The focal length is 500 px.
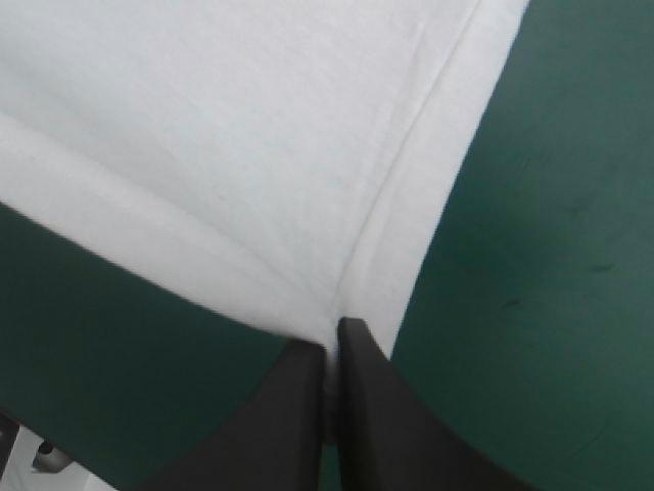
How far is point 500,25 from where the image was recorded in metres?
0.168

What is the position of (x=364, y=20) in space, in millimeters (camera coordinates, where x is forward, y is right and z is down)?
(176, 13, -70)

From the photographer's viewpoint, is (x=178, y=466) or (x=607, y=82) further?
(x=607, y=82)

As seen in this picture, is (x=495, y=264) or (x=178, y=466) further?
(x=495, y=264)

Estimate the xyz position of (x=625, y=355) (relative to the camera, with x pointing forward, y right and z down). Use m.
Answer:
(0.178, 0.105, 0.047)

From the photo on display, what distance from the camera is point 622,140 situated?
0.547 feet

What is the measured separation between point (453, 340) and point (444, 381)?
0.017 meters

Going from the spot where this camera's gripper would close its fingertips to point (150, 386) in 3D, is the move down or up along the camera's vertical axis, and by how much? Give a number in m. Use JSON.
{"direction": "down", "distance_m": 0.041}

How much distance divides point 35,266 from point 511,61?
0.703 ft

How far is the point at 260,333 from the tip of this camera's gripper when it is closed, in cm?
9.4

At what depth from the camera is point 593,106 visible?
0.167m

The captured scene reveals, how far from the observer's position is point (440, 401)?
0.649 feet

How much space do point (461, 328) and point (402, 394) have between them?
0.112 meters

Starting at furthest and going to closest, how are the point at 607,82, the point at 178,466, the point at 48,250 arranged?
the point at 48,250
the point at 607,82
the point at 178,466

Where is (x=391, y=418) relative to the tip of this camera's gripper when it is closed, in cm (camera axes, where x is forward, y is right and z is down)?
(-4.5, 0.9, -0.2)

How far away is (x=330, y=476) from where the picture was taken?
0.710 ft

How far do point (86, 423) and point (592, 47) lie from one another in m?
0.261

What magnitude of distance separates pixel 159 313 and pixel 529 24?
0.595 feet

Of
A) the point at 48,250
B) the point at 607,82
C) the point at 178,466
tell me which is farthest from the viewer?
the point at 48,250

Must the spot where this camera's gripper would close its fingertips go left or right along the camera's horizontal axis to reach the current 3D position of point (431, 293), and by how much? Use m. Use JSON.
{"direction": "right", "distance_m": 0.039}

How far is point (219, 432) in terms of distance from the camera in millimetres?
73

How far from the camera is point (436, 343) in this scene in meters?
0.194

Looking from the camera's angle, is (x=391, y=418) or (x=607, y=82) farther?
(x=607, y=82)

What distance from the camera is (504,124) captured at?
17.4 centimetres

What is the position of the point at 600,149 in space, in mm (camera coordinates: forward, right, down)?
(169, 91, -24)

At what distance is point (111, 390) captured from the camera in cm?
23.3

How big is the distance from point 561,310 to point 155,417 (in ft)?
0.583
